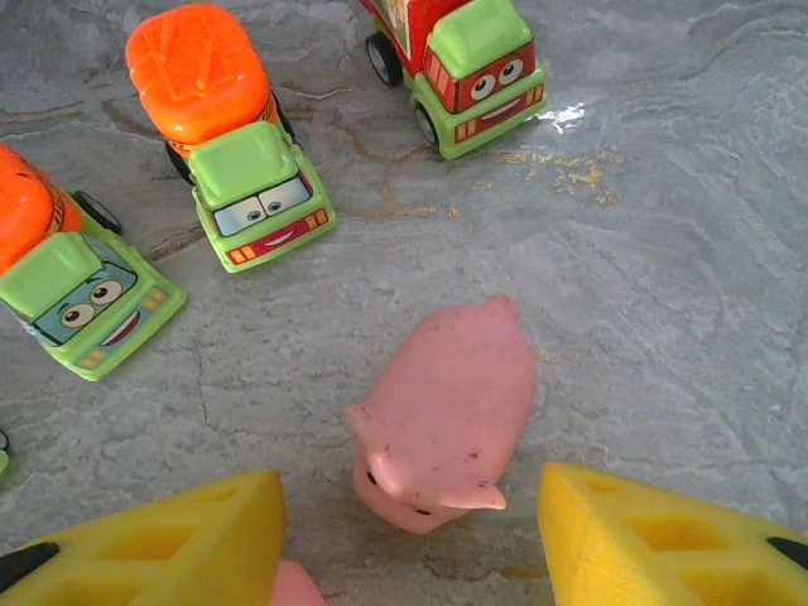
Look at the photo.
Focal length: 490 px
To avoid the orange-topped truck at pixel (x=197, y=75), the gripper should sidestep right.
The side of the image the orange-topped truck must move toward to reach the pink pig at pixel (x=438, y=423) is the right.
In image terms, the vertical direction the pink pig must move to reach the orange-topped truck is up.
